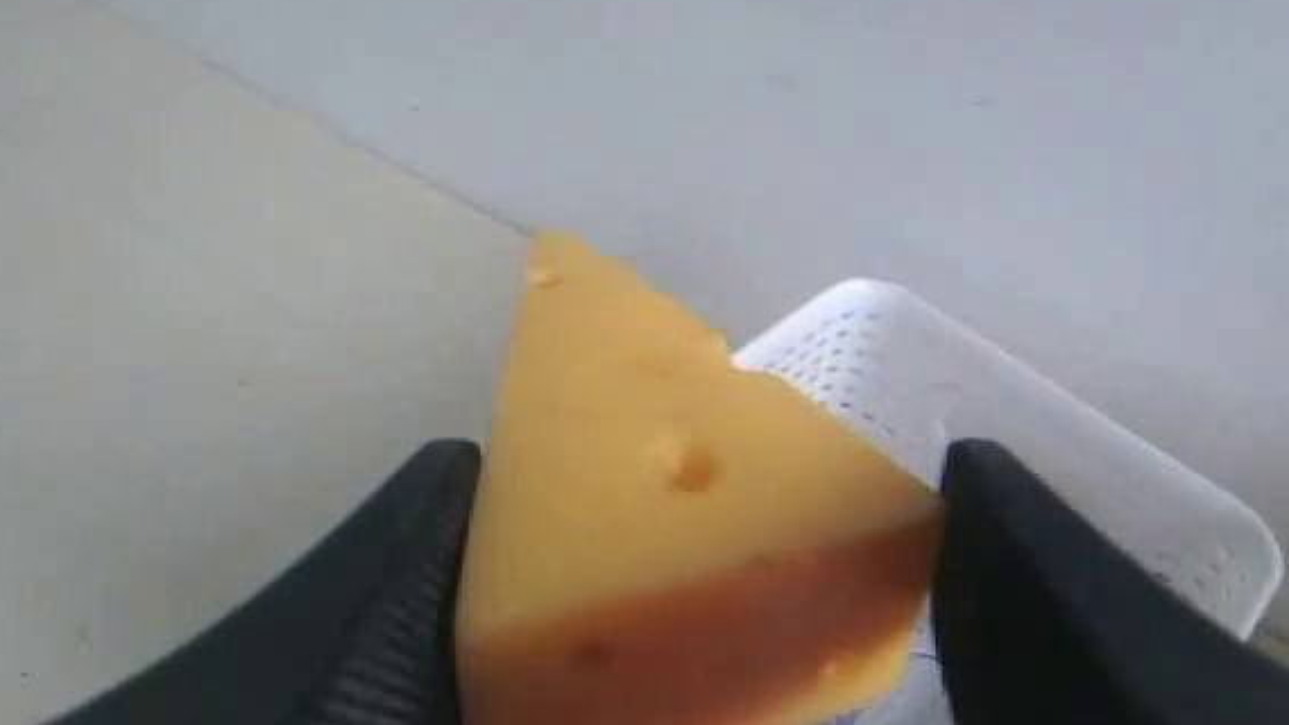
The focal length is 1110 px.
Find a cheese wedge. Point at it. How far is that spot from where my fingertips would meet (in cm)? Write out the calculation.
Where the fingertips would meet: at (719, 523), depth ≈ 12.0 cm
Cheese wedge: at (696, 567), depth ≈ 10.4 cm
Ahead = object depth − fingertip depth = 10.4 − 12.0 = -1.6 cm
Right of the fingertips ≈ -0.2 cm
Down from the fingertips ≈ -0.1 cm
Straight-line distance = √(ahead² + right² + down²) = √((-1.6)² + (-0.2)² + (-0.1)²) = 1.6 cm
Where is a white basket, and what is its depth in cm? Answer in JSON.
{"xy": [868, 347], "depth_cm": 36.9}
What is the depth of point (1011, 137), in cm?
35.3
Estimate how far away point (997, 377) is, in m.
0.345
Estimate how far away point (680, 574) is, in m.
0.103
